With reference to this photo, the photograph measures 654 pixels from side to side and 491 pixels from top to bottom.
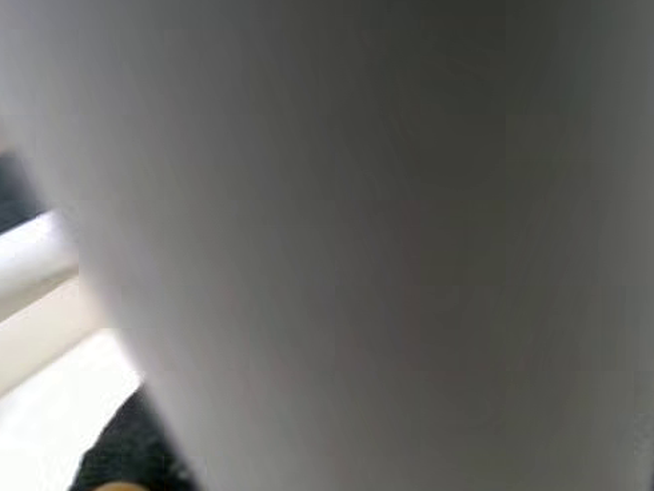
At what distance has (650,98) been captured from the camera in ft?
0.15

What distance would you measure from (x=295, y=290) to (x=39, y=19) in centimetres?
3.0

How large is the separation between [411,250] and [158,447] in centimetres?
4.3

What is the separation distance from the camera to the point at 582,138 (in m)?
0.04

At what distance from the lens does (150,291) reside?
5.3 cm

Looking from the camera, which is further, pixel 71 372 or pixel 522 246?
pixel 71 372

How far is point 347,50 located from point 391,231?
15 mm

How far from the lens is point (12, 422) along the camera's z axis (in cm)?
23.2

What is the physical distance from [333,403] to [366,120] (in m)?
0.03

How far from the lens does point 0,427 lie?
231mm

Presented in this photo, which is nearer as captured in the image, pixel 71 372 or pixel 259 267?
pixel 259 267

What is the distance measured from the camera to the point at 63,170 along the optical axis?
0.05 m

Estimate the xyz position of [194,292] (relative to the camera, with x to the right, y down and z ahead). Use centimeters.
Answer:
(-1.2, 0.4, 5.1)

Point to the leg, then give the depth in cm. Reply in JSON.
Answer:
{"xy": [375, 251], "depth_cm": 4.6}

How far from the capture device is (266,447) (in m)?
0.06

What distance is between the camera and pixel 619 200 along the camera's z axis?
49 millimetres

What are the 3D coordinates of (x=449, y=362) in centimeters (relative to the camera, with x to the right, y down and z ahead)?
(1.2, 1.1, 5.1)
